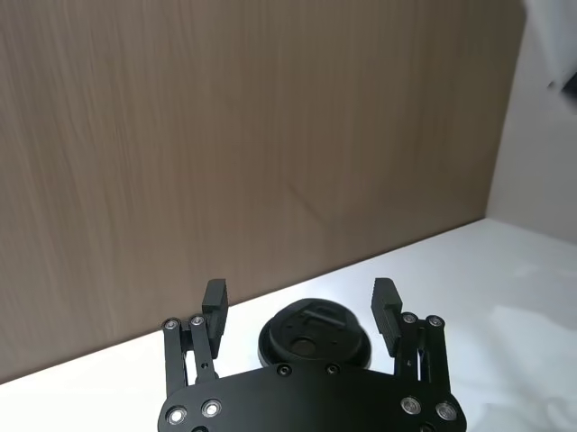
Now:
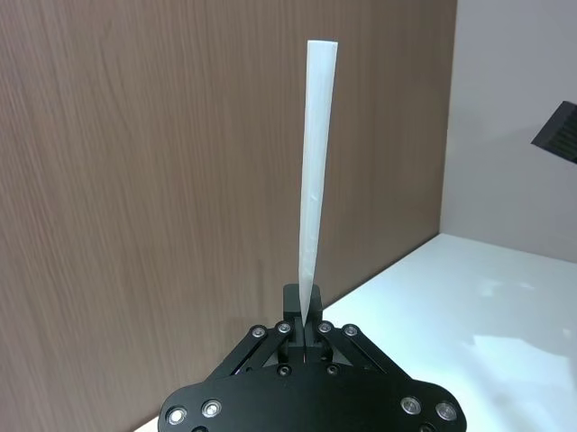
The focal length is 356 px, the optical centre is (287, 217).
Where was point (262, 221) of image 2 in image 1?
[301, 172]
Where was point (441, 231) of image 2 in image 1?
[487, 216]
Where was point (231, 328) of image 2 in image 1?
[263, 264]
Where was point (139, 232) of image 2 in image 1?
[192, 161]
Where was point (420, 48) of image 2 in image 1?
[483, 22]
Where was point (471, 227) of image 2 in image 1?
[520, 215]
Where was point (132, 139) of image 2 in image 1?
[195, 80]
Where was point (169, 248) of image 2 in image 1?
[216, 181]
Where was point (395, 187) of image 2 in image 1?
[439, 162]
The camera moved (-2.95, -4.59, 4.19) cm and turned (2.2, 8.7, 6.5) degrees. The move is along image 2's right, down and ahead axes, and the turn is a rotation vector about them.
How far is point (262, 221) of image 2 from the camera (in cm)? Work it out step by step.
Match in image 1: (301, 172)
Lens distortion: small
Without the rotation = (301, 172) rotated by (-2.2, -8.7, -6.5) degrees = (242, 187)
Shift in y = 187 - 221 = -34 px
Pixels from centre = 187 - 217 = -30 px
Depth = (focal length · move down - pixels from centre · move ahead) / shift = (356 · (-4.59) - (-30) · 4.19) / (-34) = (-1634.04 - (-125.7)) / (-34) = -1508.34 / (-34) = 44.4 cm
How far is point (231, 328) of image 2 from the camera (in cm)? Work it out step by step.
Match in image 1: (263, 264)
Lens distortion: small
Without the rotation = (263, 264) rotated by (-2.2, -8.7, -6.5) degrees = (214, 285)
Shift in y = 285 - 328 = -43 px
Pixels from centre = 285 - 217 = 68 px
Depth = (focal length · move down - pixels from centre · move ahead) / shift = (356 · (-4.59) - 68 · 4.19) / (-43) = (-1634.04 - 284.92) / (-43) = -1918.96 / (-43) = 44.6 cm
